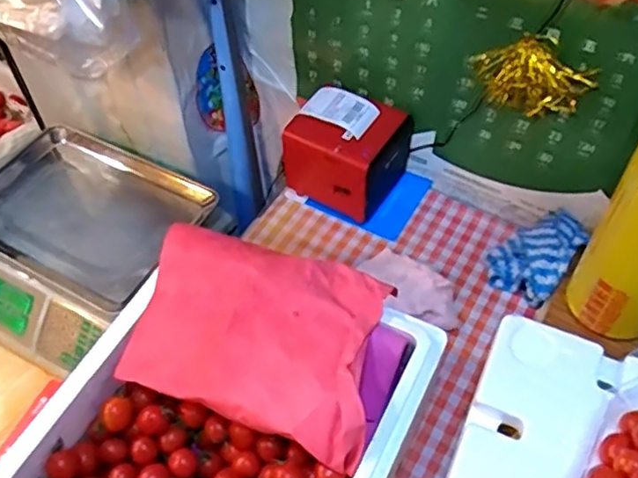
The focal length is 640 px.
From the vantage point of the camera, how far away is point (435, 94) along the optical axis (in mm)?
795

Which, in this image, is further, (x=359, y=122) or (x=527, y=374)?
(x=359, y=122)

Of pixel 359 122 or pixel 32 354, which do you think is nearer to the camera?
pixel 359 122

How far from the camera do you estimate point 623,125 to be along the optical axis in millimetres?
709

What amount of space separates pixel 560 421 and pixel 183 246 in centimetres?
38.2

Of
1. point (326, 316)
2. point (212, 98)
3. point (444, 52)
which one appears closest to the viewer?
point (326, 316)

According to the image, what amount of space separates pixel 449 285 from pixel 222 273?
0.296m

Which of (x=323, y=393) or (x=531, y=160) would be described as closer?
(x=323, y=393)

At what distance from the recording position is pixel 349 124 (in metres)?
0.796

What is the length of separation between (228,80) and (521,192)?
455mm

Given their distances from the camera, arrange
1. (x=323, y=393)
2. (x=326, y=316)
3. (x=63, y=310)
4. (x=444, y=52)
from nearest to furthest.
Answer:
(x=323, y=393), (x=326, y=316), (x=444, y=52), (x=63, y=310)

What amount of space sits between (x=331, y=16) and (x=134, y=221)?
1.381 feet

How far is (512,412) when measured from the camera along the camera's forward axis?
0.536 metres

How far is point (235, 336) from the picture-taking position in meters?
0.570

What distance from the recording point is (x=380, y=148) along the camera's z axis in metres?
0.793

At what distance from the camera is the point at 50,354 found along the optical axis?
895 mm

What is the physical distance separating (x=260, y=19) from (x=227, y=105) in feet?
0.516

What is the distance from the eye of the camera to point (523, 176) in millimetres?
805

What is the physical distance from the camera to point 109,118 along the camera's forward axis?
3.454ft

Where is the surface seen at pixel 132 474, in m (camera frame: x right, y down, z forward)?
(-0.172, 0.218, 0.591)

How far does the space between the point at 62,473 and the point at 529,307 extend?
0.538 metres

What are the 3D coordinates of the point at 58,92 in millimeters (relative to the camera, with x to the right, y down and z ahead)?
(-406, -228, 994)

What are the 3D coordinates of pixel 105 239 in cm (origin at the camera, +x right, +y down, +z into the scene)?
(-32.2, 0.1, 96.2)
